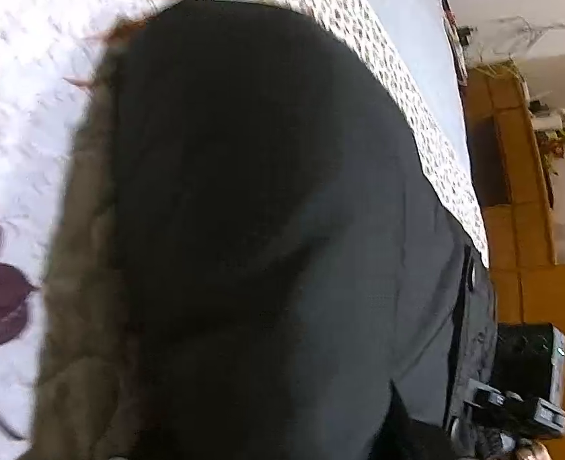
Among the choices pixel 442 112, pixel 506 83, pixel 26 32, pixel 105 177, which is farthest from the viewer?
pixel 506 83

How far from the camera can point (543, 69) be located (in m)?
2.022

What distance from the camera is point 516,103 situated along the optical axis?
196.2cm

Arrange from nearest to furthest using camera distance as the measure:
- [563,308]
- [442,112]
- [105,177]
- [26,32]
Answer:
[26,32] < [105,177] < [442,112] < [563,308]

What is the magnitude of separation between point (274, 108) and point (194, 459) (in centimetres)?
8.4

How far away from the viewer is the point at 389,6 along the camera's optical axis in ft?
1.537

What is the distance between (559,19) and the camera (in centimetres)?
163.2

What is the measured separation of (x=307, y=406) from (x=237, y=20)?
0.105 meters

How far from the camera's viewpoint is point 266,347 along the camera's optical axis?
0.079m

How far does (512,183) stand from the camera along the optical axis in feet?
6.153

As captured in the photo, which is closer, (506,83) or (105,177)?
(105,177)

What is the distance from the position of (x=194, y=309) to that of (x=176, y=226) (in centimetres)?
2.0

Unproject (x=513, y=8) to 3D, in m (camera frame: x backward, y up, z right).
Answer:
(-1.649, 1.180, 1.143)

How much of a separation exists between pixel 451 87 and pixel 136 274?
93.3cm

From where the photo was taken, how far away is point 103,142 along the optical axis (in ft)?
0.329

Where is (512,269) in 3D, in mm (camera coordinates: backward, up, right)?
(-1747, -154, 1089)

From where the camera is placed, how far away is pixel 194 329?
87mm

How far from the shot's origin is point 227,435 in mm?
76

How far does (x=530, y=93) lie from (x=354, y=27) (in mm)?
2466

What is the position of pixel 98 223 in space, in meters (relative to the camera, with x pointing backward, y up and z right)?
(-0.096, 0.003, -0.045)

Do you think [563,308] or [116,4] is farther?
[563,308]

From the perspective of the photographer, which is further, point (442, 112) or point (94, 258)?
point (442, 112)

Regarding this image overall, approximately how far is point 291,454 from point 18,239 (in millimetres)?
71
